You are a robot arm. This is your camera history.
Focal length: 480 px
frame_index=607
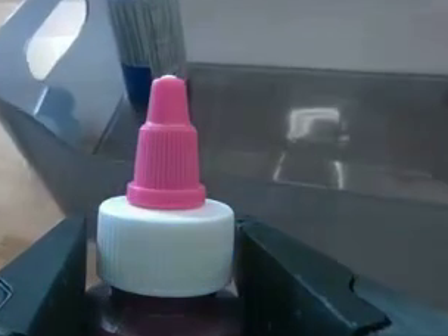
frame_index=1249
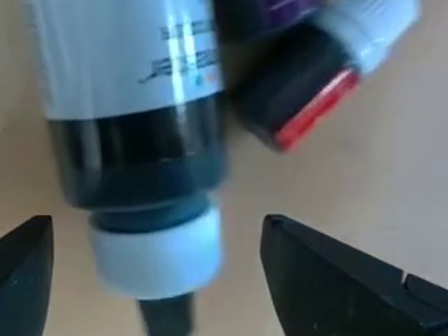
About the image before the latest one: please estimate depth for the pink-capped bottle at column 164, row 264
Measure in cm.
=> 8.4cm.
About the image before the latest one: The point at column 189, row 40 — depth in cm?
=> 29.4cm.
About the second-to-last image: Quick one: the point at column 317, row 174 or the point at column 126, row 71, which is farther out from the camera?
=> The point at column 126, row 71.
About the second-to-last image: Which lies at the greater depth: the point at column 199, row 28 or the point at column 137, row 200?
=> The point at column 199, row 28.
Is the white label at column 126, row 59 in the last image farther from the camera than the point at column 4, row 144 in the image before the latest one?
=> No.
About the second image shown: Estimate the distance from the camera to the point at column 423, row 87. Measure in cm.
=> 12.8cm.
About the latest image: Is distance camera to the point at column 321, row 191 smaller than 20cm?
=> Yes.
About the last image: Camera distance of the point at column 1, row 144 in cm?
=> 10.6cm.
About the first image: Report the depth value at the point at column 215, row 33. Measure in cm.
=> 29.7cm.
